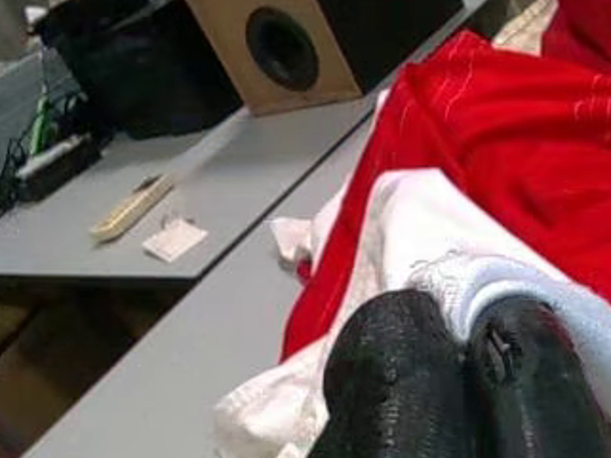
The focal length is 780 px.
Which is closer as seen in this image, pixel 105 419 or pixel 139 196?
pixel 105 419

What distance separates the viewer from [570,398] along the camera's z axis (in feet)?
0.22

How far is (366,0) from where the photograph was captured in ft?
3.09

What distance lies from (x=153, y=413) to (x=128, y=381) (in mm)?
69

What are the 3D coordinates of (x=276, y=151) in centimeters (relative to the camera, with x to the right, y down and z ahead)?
(-3.2, -9.0, 92.1)

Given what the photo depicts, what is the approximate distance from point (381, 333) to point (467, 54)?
396 mm

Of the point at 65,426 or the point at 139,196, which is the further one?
the point at 139,196

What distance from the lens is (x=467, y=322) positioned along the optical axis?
8.4 cm

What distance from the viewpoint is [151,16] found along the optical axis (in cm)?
107.4

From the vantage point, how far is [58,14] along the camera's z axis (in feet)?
4.22

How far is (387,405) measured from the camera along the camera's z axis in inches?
2.62

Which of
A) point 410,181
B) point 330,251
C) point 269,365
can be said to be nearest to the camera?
point 410,181

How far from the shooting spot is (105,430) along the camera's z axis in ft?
1.90

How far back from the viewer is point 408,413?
0.07 metres

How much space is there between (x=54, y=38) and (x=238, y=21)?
452 millimetres

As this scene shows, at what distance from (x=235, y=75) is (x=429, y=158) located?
2.292 feet

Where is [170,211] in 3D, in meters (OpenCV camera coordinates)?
(-0.154, -0.018, 0.916)

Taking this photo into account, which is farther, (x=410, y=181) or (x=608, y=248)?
(x=410, y=181)

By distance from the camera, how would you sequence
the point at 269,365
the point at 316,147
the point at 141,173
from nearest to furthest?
1. the point at 269,365
2. the point at 316,147
3. the point at 141,173

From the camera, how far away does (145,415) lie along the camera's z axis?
56.8 centimetres

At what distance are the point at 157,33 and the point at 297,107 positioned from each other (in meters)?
0.22

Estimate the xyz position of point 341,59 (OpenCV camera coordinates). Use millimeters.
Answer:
(44, -200, 927)

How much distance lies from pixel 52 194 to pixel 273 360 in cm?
79.2
